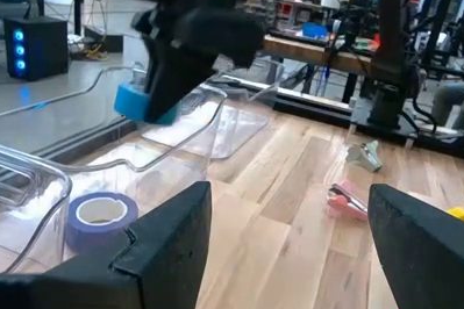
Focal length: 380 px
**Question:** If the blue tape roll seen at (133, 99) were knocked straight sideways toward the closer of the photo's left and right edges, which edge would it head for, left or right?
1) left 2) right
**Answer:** 1

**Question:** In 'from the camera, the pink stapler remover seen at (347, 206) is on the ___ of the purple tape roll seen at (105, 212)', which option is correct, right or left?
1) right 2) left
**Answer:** 1

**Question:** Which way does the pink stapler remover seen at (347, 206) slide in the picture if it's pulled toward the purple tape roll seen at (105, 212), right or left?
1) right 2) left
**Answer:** 2

